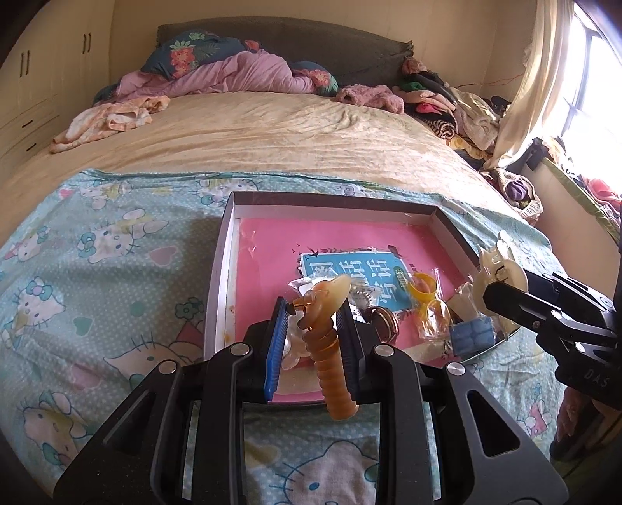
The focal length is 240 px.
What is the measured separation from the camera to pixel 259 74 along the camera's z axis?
1.04 m

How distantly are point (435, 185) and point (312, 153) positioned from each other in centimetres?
30.1

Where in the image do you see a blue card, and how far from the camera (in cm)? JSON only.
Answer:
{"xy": [394, 289], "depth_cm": 24.3}

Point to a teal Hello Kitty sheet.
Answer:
(97, 272)

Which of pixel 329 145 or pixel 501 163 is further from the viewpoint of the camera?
pixel 501 163

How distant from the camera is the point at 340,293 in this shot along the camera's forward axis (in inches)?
4.48

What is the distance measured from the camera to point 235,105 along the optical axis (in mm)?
805

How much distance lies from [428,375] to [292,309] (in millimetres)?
73

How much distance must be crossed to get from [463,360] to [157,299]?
300 mm

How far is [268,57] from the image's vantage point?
3.403 feet

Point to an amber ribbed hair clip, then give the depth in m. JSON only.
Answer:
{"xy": [329, 350], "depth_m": 0.111}

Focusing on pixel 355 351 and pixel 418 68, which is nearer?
pixel 355 351

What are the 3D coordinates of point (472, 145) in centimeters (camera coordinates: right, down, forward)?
(116.3, -73.4, 132.2)

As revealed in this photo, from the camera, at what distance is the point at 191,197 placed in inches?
12.02

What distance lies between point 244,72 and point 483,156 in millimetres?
1686

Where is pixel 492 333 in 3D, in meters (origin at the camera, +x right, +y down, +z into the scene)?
(0.167, 0.079, 0.162)

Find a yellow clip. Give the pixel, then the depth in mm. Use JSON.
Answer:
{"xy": [424, 288], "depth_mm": 237}

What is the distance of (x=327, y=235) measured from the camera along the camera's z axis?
0.29 metres

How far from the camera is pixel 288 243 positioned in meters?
0.27

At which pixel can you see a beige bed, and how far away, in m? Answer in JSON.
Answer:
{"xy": [253, 132], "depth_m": 0.550}

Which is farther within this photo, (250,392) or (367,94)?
(367,94)

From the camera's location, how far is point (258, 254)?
0.827 ft

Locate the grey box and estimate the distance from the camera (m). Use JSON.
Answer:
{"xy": [222, 268], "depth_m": 0.203}
